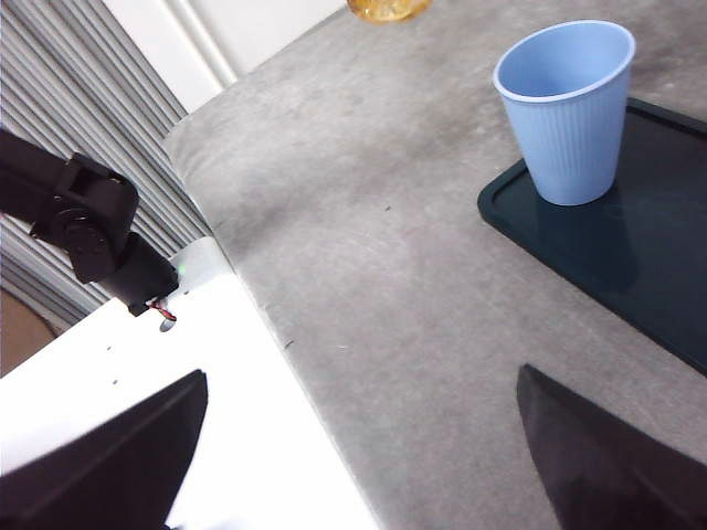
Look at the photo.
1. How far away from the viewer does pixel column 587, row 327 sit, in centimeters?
31.7
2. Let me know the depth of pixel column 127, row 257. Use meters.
0.461
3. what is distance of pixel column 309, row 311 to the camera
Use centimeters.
42.2
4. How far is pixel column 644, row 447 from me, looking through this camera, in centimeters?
8.3
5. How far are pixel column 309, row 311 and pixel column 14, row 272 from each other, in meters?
1.266
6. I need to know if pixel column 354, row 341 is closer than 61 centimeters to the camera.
Yes
